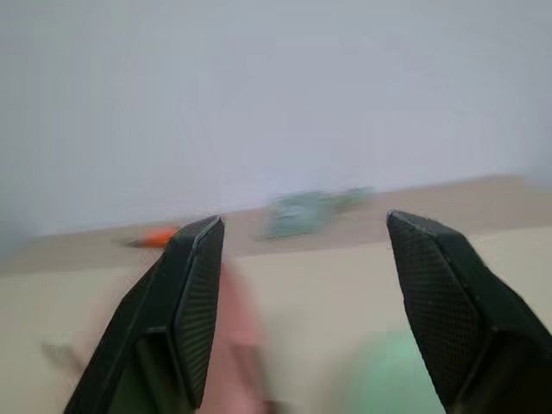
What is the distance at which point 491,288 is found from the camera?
6.3cm

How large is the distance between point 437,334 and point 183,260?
0.056 metres

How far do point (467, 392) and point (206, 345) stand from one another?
0.053m

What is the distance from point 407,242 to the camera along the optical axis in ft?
0.292

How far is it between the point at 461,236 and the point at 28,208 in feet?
3.321

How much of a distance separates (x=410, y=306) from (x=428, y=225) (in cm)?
2.2

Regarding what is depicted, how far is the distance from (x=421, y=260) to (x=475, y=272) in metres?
0.015

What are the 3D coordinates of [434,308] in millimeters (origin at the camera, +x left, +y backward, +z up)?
(-35, -74, -22)

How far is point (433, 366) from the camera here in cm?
7.5

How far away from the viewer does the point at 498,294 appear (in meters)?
0.062

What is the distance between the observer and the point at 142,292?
2.54 inches

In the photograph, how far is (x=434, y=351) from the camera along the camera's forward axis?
0.074m

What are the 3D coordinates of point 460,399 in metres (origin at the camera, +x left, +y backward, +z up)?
(-0.037, -0.066, -0.038)

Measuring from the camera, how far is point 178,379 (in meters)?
0.064

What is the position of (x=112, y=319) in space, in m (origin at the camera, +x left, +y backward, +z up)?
(0.029, -0.061, -0.021)

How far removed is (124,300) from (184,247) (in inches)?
0.61

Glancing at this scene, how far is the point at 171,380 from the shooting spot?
0.063 metres

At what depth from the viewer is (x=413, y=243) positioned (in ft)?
0.278
